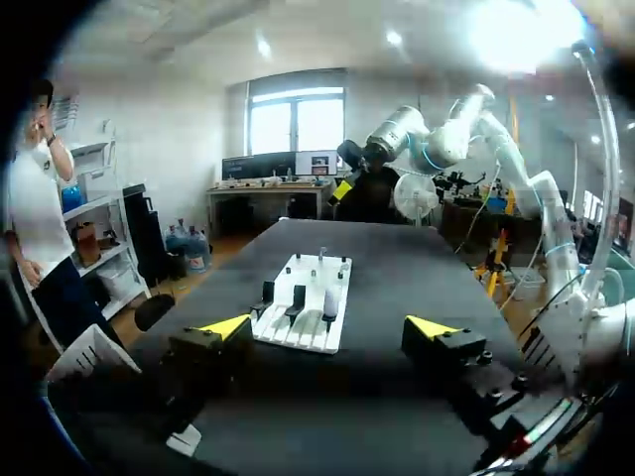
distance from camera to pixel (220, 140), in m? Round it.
Around 2.70 m.

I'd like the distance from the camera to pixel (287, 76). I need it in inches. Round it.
It's about 97 in away.

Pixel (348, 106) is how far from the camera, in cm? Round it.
The camera is 254 cm from pixel (348, 106).

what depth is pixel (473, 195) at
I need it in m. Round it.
2.17 m from the camera.

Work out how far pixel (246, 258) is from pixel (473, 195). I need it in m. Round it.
I get 2.75 m.

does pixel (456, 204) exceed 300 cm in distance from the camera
no

